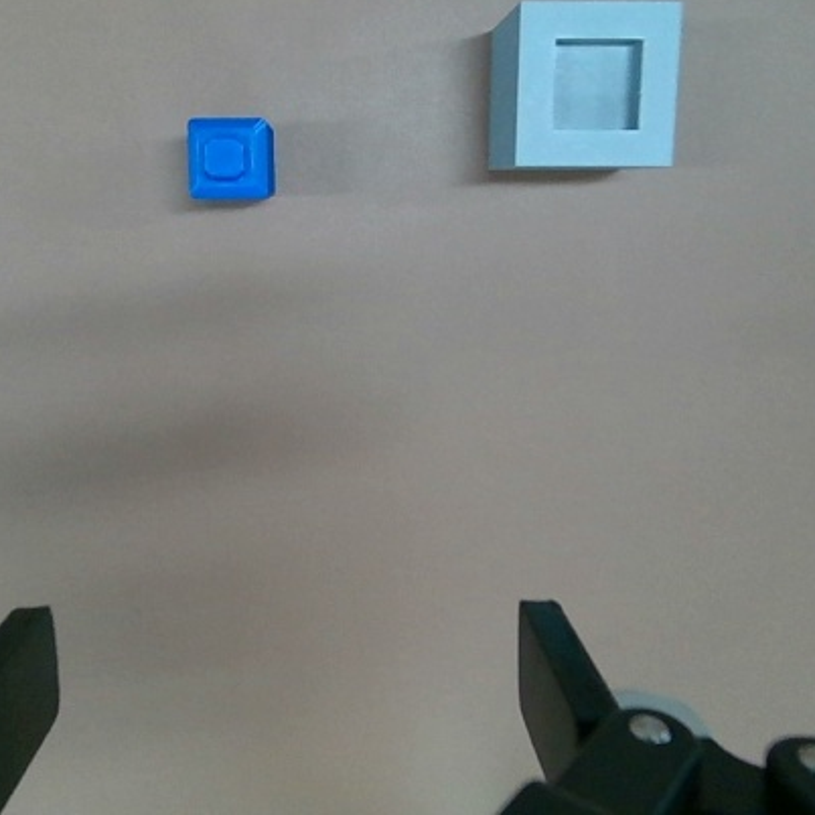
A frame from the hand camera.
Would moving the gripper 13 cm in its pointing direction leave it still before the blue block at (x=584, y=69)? yes
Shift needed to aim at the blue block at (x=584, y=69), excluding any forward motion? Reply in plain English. That's 14.5 cm to the right and 16.2 cm up.
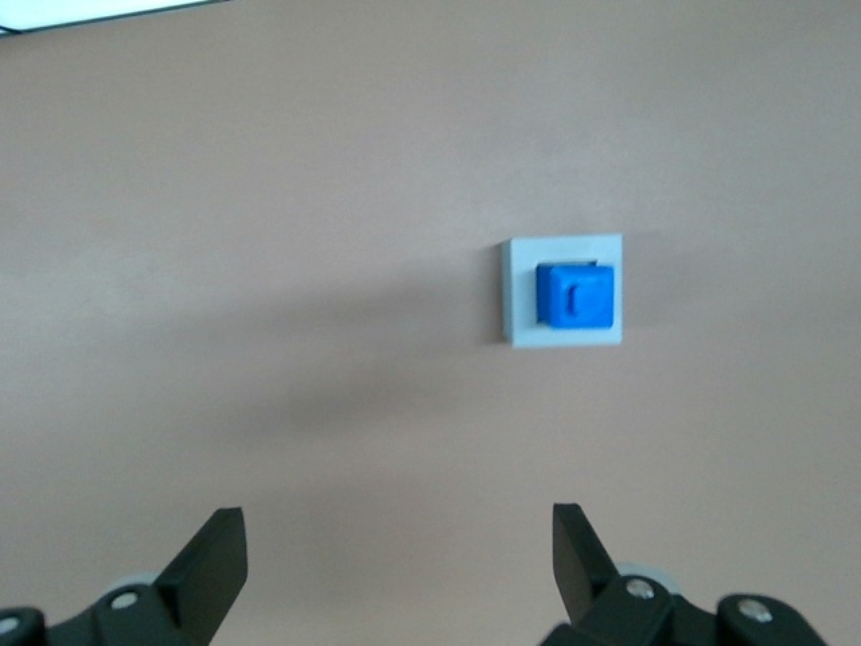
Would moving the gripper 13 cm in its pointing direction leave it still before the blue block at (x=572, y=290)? yes
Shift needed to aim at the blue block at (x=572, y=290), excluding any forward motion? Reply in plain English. That's 10.8 cm to the right and 4.9 cm up.
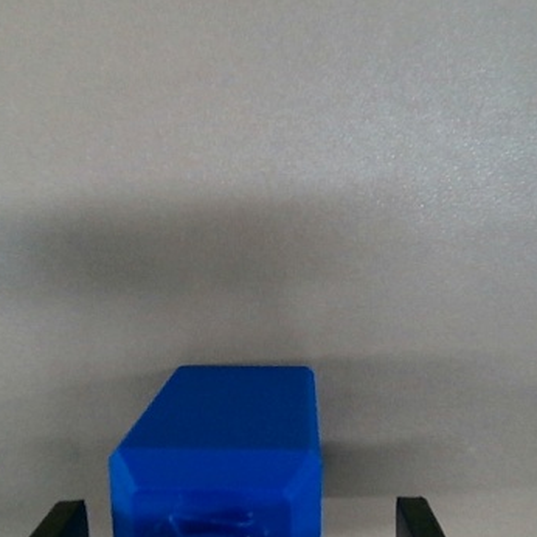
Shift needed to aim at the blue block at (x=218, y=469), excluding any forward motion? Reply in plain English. That's 0.4 cm to the left and 1.9 cm up.
